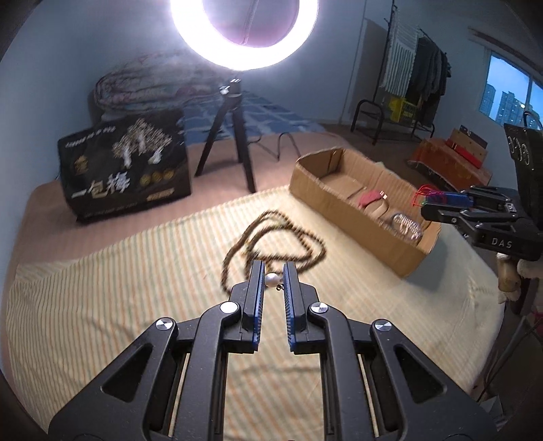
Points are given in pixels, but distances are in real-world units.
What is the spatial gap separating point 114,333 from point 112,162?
24.4 cm

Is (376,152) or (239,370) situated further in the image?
(376,152)

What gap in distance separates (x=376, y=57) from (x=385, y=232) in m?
2.461

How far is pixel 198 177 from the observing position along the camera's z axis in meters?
0.395

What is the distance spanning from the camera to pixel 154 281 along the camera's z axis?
0.214m

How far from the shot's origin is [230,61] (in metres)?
0.248

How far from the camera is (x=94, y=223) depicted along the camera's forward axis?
0.259 meters

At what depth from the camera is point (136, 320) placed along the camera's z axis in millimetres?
172

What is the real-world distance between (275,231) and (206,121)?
602 millimetres

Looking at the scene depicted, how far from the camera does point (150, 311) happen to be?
185mm

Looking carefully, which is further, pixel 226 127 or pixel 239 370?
pixel 226 127

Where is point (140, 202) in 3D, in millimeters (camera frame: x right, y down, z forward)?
(-215, -20, 293)

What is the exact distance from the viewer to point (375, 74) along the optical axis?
1.770 metres

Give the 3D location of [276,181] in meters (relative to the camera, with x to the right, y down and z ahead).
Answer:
(0.008, -0.065, 0.411)

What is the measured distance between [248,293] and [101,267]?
251mm

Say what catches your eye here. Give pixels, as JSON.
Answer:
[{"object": "white pearl earring", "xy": [272, 280]}]

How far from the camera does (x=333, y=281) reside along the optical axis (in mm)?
247

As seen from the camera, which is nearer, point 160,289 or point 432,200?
point 432,200
